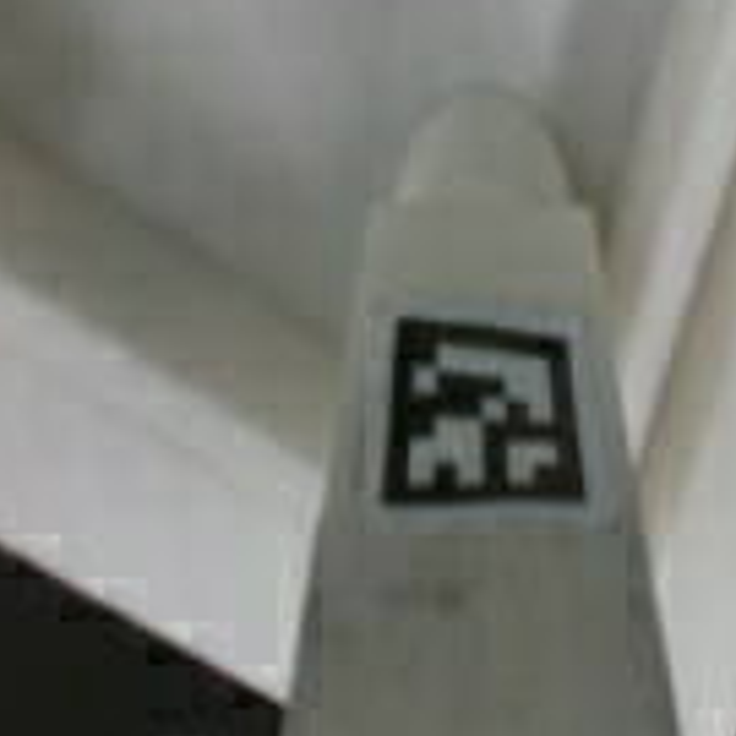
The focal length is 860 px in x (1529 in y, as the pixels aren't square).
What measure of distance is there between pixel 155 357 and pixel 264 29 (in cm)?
3.6

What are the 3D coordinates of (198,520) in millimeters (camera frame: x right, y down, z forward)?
(-27, 14, 140)

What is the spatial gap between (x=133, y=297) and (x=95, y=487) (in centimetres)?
1.8

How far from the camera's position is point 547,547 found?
0.07 m

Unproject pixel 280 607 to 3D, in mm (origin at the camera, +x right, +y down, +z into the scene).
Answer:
(-14, 22, 143)

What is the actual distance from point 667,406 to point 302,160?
0.214ft

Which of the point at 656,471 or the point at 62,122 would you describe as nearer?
the point at 656,471

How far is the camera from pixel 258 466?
0.450 ft

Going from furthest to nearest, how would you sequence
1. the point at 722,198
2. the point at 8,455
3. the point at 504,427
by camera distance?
the point at 8,455
the point at 722,198
the point at 504,427

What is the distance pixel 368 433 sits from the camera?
8.3 cm

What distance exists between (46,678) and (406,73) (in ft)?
0.35

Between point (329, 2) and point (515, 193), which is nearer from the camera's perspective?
point (515, 193)

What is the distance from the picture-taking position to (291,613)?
143mm

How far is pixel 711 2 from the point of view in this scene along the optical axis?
12.0cm

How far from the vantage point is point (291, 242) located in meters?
0.15

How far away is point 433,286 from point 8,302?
0.07m

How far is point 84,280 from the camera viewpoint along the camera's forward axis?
0.14 metres

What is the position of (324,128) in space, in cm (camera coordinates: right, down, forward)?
(-0.7, -2.3, 14.8)

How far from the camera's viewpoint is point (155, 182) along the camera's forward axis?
0.504 feet

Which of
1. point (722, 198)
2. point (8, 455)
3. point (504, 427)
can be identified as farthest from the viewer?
point (8, 455)

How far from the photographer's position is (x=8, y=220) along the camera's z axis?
141 millimetres

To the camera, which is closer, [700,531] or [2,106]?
[700,531]

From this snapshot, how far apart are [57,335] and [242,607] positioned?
0.04 meters
